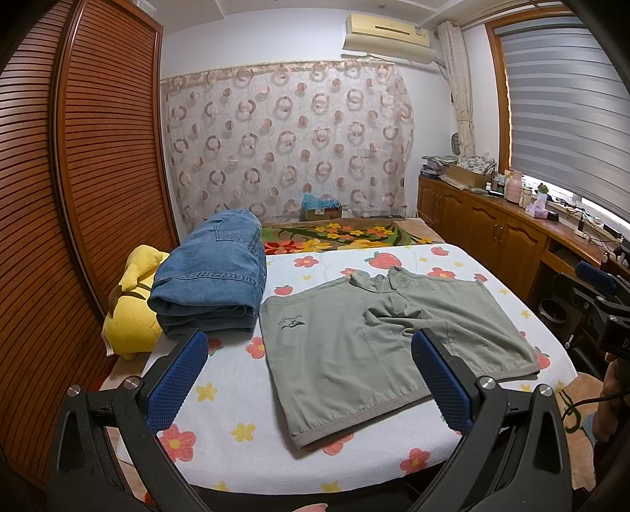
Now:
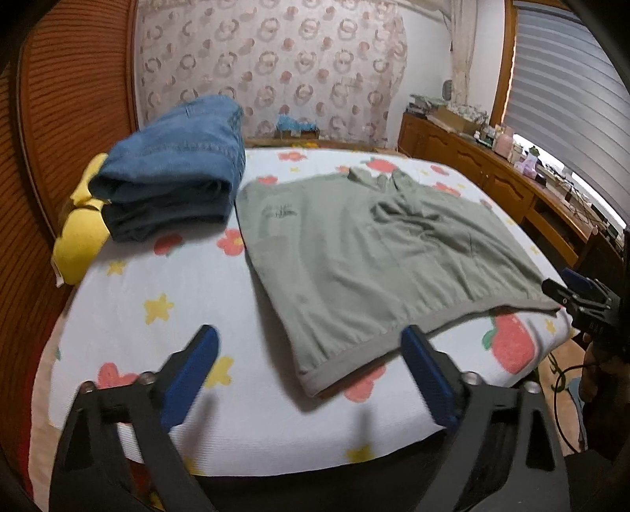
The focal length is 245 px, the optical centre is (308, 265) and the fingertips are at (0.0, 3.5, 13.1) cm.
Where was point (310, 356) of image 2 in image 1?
[298, 427]
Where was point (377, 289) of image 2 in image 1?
[355, 383]
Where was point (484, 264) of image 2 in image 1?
[459, 348]
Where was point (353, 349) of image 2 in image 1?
[329, 423]
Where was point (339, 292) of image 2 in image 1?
[327, 385]
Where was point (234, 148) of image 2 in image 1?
[254, 273]
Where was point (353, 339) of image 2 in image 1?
[329, 417]
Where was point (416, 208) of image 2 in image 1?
[399, 310]
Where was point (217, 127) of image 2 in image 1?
[240, 255]
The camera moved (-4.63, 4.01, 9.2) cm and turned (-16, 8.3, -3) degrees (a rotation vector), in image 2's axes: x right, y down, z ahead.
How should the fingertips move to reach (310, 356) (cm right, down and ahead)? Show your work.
Same point in image 1: (298, 427)
Lens distortion: noticeable, but triangulation still works here
Corrected for the turn = (298, 427) rotated by (16, -8.3, 3) degrees = (259, 342)
Parallax in x = 259 - 310 = -51 px
Pixels from centre = 259 - 308 = -49 px
Depth = (focal length * move right - pixels from centre * move ahead) / parallax = (245 * (-4.63) - (-49) * 9.2) / (-51) = (-1134.35 - (-450.8)) / (-51) = -683.55 / (-51) = 13.4 cm
Right of the camera ≈ 0.1 cm
Down from the camera ≈ 5.2 cm
Offset = (right, down, depth) - fingertips = (0.1, 5.2, 13.4) - (0.0, 3.5, 13.1) = (0.1, 1.7, 0.3) cm
Between the fingers? maybe
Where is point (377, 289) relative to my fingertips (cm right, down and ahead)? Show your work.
Same point in image 1: (355, 383)
Lens distortion: noticeable, but triangulation still works here
Corrected for the turn = (355, 383) rotated by (16, -8.3, 3) degrees = (312, 307)
Parallax in x = 312 - 377 = -65 px
Pixels from centre = 312 - 308 = 4 px
Depth = (focal length * move right - pixels from centre * move ahead) / parallax = (245 * (-4.63) - 4 * 9.2) / (-65) = (-1134.35 - 36.8) / (-65) = -1171.15 / (-65) = 18.0 cm
Right of the camera ≈ 5.3 cm
Down from the camera ≈ 1.9 cm
Offset = (right, down, depth) - fingertips = (5.3, 1.9, 18.0) - (0.0, 3.5, 13.1) = (5.3, -1.6, 4.9) cm
Between the fingers? no
